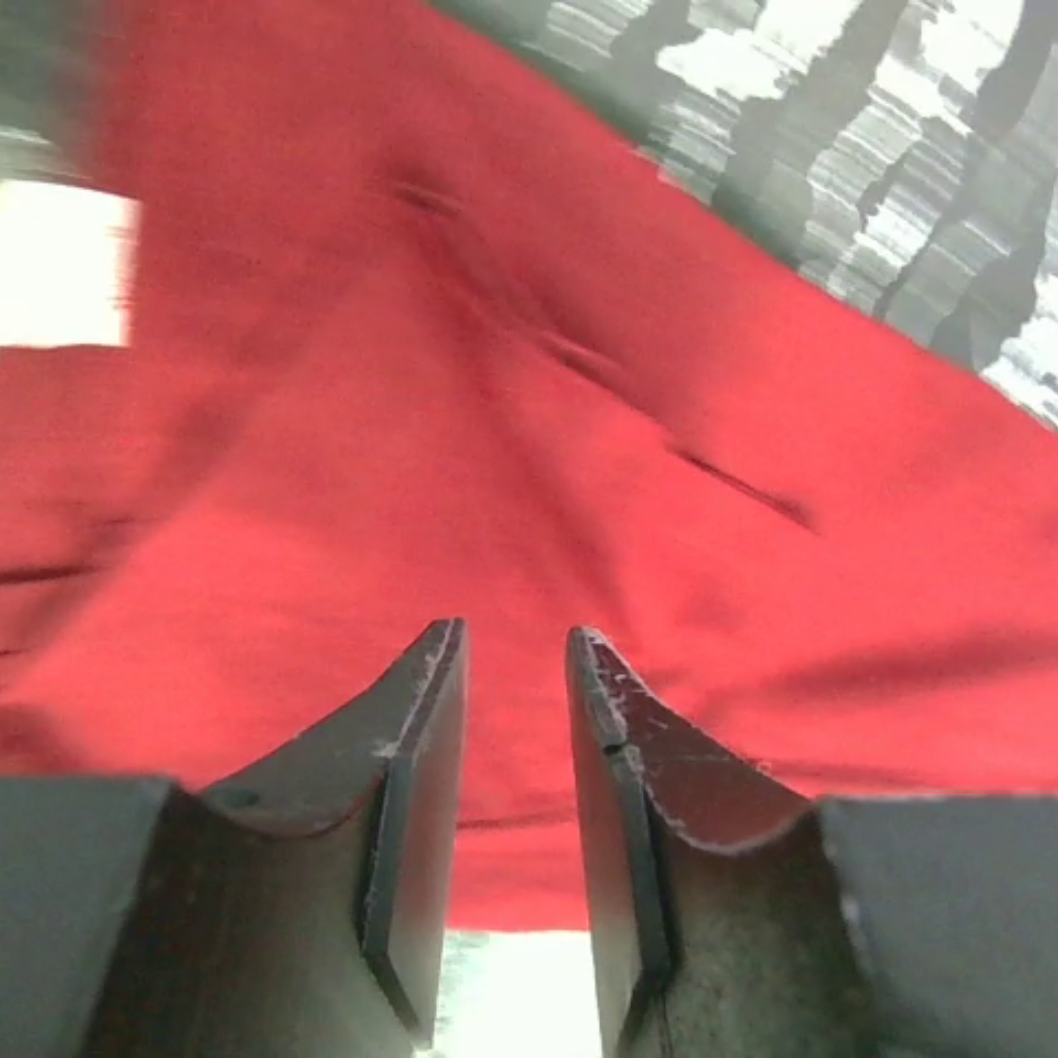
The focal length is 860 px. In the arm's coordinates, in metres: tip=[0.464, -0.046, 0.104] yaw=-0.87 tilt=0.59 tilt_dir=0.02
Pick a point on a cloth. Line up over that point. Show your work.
Cloth: pixel (547, 441)
Going straight down, the gripper lands at: (394, 489)
Gap right in the image: about 0.041 m
Gap up in the image: about 0.008 m
Image right, in the arm's axes = (cos(yaw), sin(yaw)) = (cos(-0.87), sin(-0.87)) = (0.645, -0.764)
Image up, in the arm's axes = (-sin(yaw), cos(yaw)) = (0.764, 0.645)
Move = gap right * image right + gap up * image up = 0.041 * (0.645, -0.764) + 0.008 * (0.764, 0.645) = (0.033, -0.026) m
Goal = tip + move = (0.464, -0.046) + (0.033, -0.026) = (0.497, -0.072) m
Length of the move = sqrt(0.033^2 + (-0.026)^2) = 0.042 m
Lined up before moving (within 0.02 m)? 0.042 >= 0.02, so no
